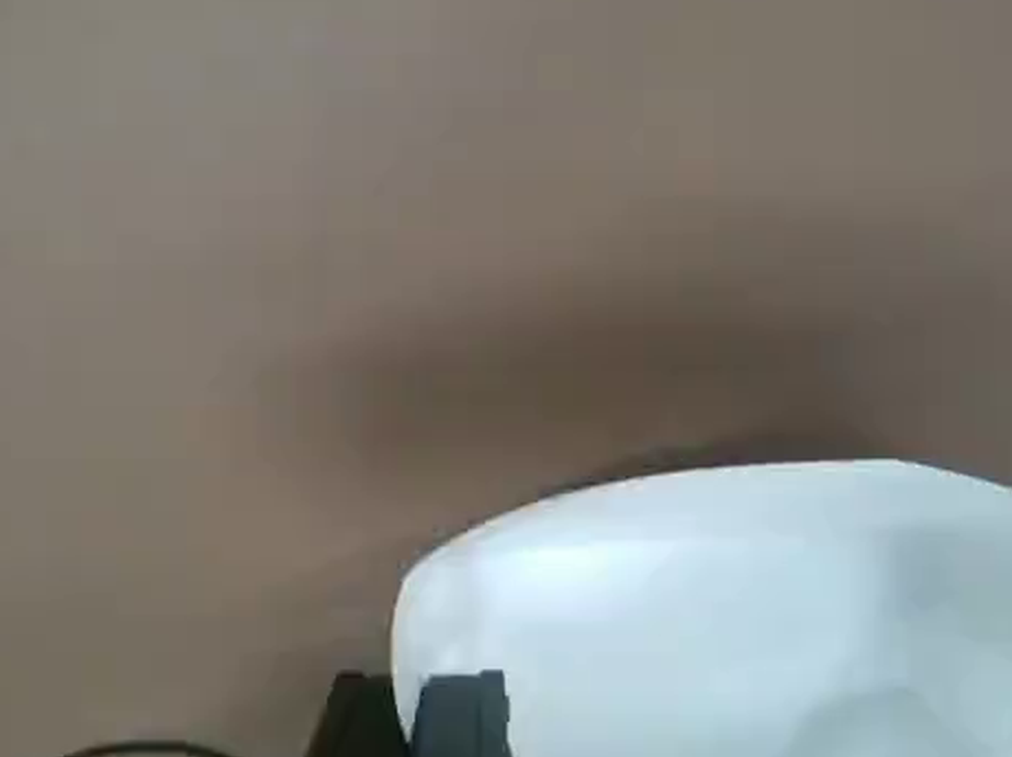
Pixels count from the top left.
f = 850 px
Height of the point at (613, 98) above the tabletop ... 0 mm.
